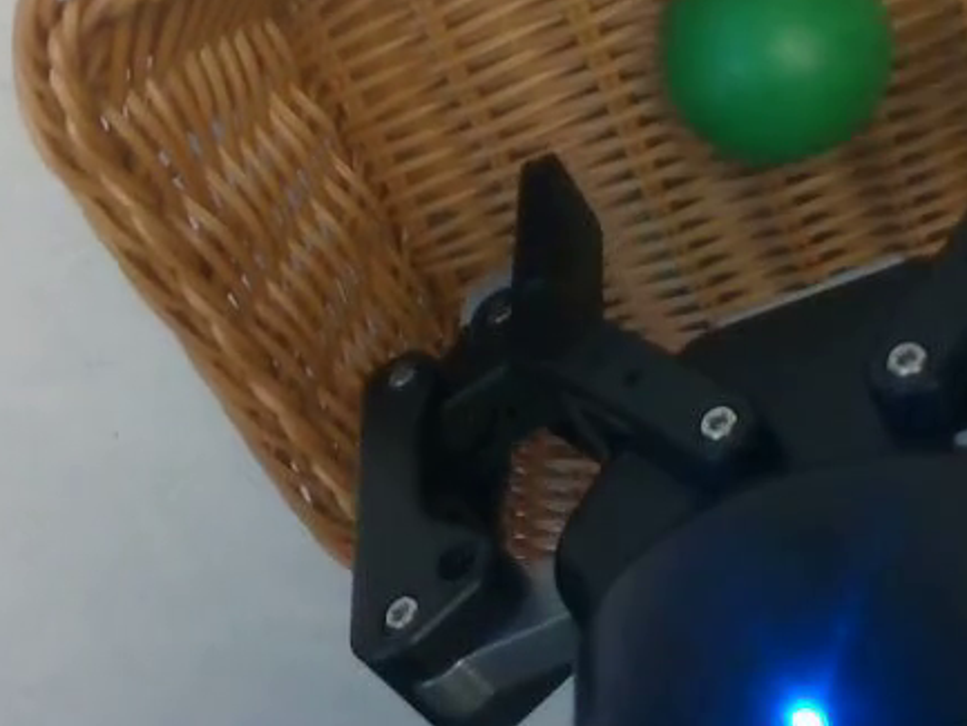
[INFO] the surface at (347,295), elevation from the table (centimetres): 3.2
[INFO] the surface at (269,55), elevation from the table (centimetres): 2.1
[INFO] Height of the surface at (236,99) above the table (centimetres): 3.3
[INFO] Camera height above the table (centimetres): 28.0
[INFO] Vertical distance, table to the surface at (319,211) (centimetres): 2.8
